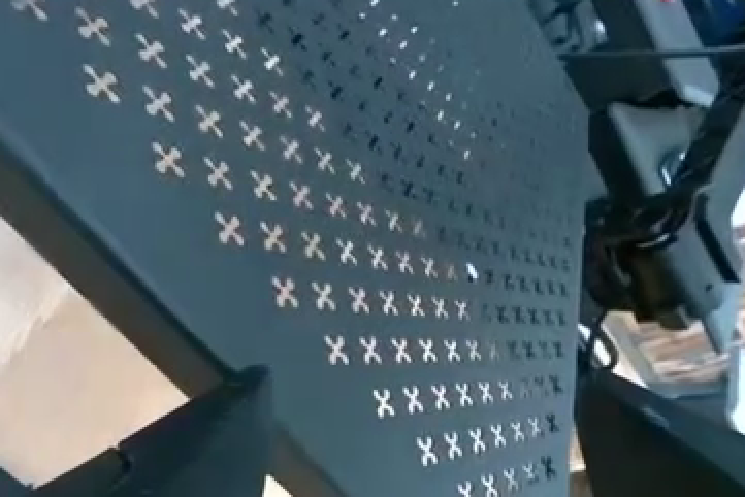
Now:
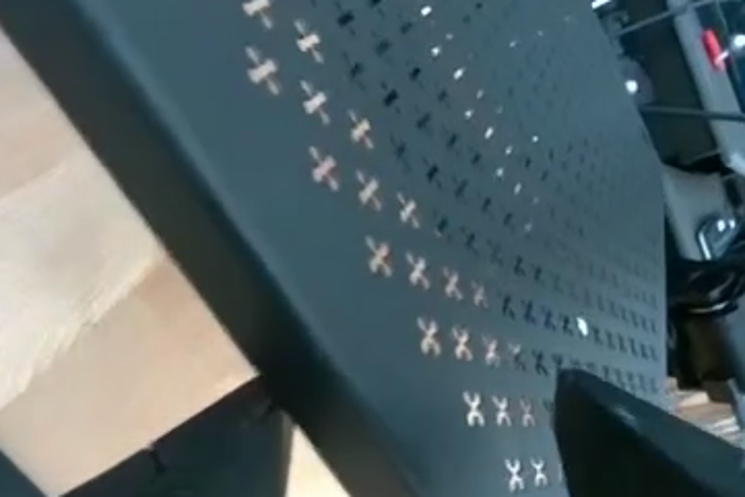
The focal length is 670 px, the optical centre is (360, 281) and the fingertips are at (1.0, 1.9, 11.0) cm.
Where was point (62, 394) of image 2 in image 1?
[22, 389]
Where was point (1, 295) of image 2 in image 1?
out of view
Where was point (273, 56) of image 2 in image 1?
[113, 70]
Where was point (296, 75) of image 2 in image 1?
[138, 82]
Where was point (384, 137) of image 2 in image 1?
[236, 124]
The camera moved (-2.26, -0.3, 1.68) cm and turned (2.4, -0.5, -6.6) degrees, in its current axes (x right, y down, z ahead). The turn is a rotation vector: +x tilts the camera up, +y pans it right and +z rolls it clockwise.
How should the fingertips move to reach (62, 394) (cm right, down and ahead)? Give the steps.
Match in image 1: (22, 389)
Lens distortion: small
With the camera's turn undone = (22, 389) rotated by (-2.4, 0.5, 6.6) degrees = (15, 378)
Disparity in x = 15 - 62 = -47 px
Pixels from centre = 15 - 360 = -345 px
Depth = (focal length × move right - pixels from centre × move ahead) / disparity = (670 × (-2.26) - (-345) × 1.68) / (-47) = (-1514.2 - (-579.6)) / (-47) = -934.6 / (-47) = 19.9 cm
Right of the camera = (x - centre x) × depth / focal length = (62 - 360) × 19.9 / 670 = -8.9 cm
Down from the camera = (y - centre y) × depth / focal length = (394 - 281) × 19.9 / 670 = 3.4 cm
Offset = (right, down, depth) - fingertips = (-8.9, 3.4, 19.9) - (1.0, 1.9, 11.0) = (-9.9, 1.5, 8.9) cm
Between the fingers? no
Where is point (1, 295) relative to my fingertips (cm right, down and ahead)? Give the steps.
Match in image 1: out of view, so can't triangulate
Estimated depth ≈ 19.0 cm
Right of the camera = (x - centre x) × depth / focal length = (1 - 360) × 19.0 / 670 = -10.2 cm
Down from the camera = (y - centre y) × depth / focal length = (295 - 281) × 19.0 / 670 = 0.4 cm
Offset = (right, down, depth) - fingertips = (-10.2, 0.4, 19.0) - (1.0, 1.9, 11.0) = (-11.2, -1.5, 8.0) cm
Between the fingers? no
